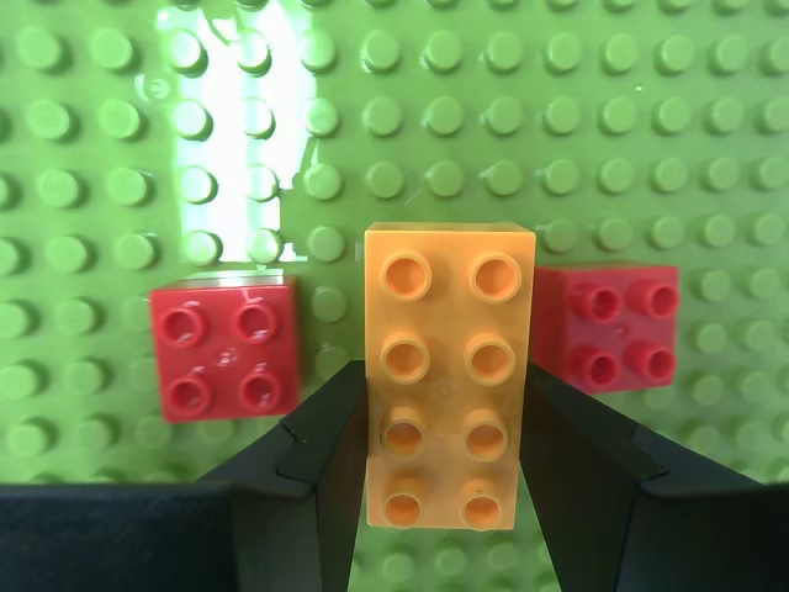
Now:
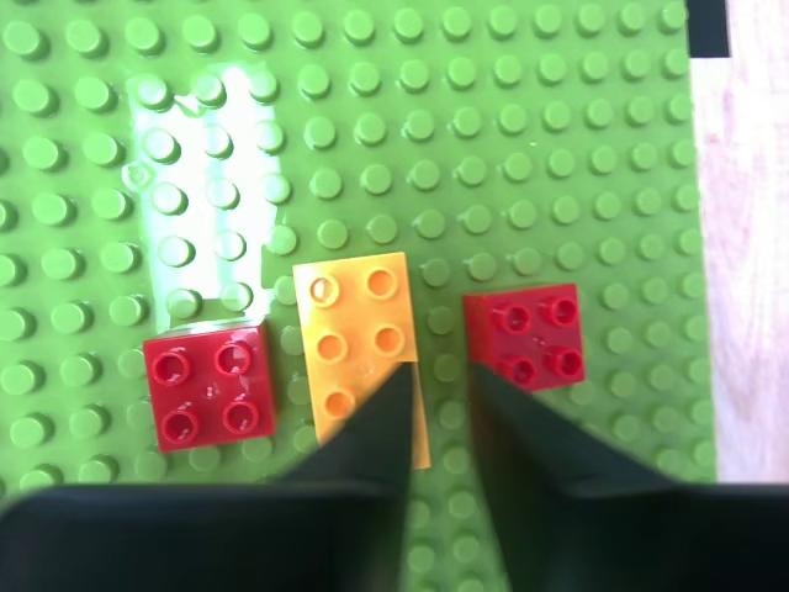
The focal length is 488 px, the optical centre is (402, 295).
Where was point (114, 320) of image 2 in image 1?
[119, 260]
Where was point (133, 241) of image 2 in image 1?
[147, 168]
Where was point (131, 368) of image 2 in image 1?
[136, 319]
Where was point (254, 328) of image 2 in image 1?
[283, 287]
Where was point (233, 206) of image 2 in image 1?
[267, 135]
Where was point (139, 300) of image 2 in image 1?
[151, 240]
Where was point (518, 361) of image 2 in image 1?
[598, 357]
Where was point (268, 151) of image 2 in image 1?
[314, 69]
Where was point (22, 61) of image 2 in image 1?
out of view
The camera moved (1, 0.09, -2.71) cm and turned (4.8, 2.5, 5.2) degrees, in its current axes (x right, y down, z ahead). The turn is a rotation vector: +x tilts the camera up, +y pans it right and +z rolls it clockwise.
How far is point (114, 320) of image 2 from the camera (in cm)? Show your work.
Match in image 1: (119, 260)
Lens distortion: small
Corrected for the turn = (119, 260) rotated by (-4.8, -2.5, -5.2) degrees = (90, 328)
Shift in x = 90 - 114 = -24 px
Pixels from centre = 90 - 402 = -312 px
Depth = (focal length * move right - pixels from centre * move ahead) / shift = (488 * 1 - (-312) * (-2.71)) / (-24) = (488 - 845.52) / (-24) = -357.52 / (-24) = 14.9 cm
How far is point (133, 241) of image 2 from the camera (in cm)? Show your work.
Match in image 1: (147, 168)
Lens distortion: small
Corrected for the turn = (147, 168) rotated by (-4.8, -2.5, -5.2) degrees = (115, 233)
Shift in x = 115 - 133 = -18 px
Pixels from centre = 115 - 402 = -287 px
Depth = (focal length * move right - pixels from centre * move ahead) / shift = (488 * 1 - (-287) * (-2.71)) / (-18) = (488 - 777.77) / (-18) = -289.77 / (-18) = 16.1 cm
